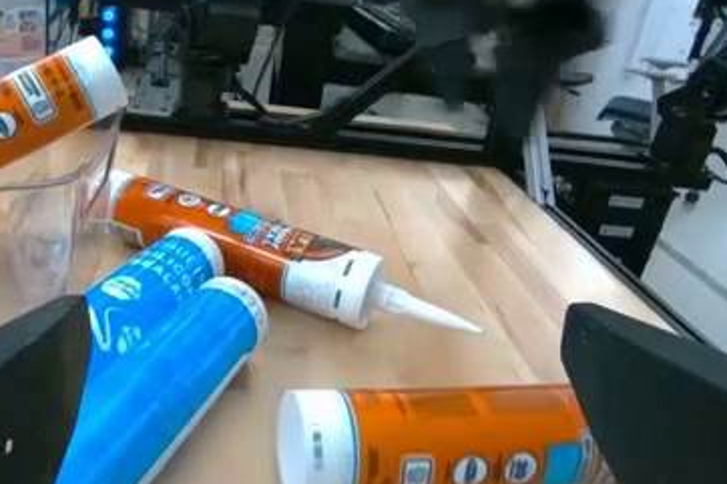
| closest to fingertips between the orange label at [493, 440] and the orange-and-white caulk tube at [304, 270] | the orange label |
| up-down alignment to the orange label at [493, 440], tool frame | down: 0.129 m |
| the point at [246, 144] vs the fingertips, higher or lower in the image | higher |
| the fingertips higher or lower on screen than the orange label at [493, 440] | higher |
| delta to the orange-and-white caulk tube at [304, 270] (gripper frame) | right: 0.006 m, down: 0.114 m and forward: 0.271 m |
